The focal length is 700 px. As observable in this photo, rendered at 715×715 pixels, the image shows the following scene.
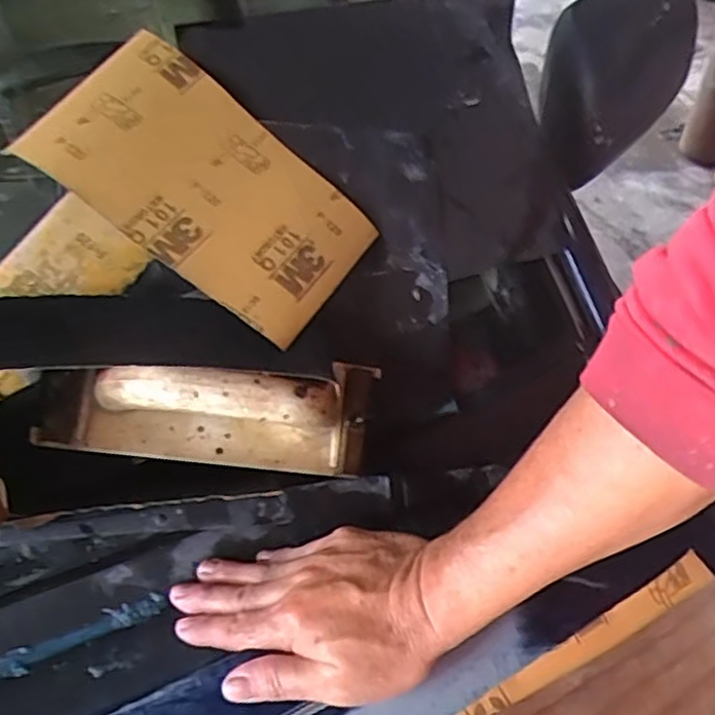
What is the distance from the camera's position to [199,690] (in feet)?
1.31

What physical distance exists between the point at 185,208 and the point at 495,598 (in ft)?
1.07

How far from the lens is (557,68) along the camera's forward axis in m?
0.72

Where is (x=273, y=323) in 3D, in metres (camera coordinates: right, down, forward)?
(-0.056, -0.023, 0.472)

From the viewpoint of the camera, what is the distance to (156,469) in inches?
18.55

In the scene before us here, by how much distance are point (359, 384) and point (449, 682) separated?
20.4 cm

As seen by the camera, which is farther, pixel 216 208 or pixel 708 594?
pixel 216 208

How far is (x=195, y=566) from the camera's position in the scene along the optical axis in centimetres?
47.9

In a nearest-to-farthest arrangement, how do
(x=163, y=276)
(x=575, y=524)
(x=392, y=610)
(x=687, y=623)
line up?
(x=575, y=524), (x=392, y=610), (x=687, y=623), (x=163, y=276)

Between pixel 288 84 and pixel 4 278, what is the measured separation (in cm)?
25.3

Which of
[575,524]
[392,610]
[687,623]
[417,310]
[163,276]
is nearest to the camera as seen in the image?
[575,524]

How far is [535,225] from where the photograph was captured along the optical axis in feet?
1.96

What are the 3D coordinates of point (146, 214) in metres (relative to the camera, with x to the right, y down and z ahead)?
(-0.145, -0.099, 0.483)

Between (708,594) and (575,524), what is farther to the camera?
(708,594)

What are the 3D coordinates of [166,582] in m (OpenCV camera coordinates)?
(-0.130, 0.154, 0.477)

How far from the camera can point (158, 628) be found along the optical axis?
0.45m

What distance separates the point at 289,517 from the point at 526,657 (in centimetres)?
17.0

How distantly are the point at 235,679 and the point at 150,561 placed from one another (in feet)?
0.39

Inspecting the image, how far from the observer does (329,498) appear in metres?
0.48

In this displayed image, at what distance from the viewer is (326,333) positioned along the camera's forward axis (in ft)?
1.63

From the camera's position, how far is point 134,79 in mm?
521

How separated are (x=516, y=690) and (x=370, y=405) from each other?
0.21m

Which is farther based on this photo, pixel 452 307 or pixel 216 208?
pixel 452 307
